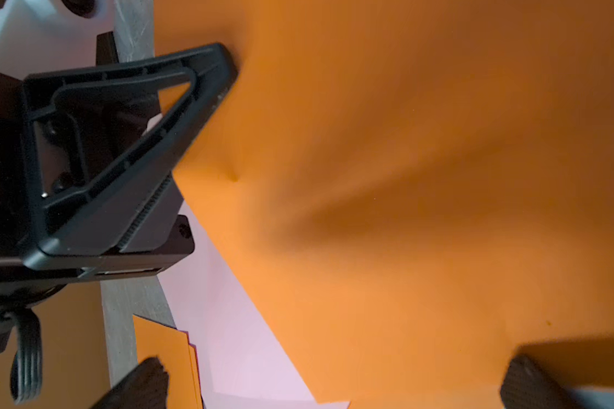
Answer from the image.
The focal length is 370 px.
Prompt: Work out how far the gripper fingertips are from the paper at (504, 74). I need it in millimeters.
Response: Distance is 84 mm.

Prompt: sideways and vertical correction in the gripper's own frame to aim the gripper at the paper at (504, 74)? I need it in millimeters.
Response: Shift 42 mm right and 65 mm up.

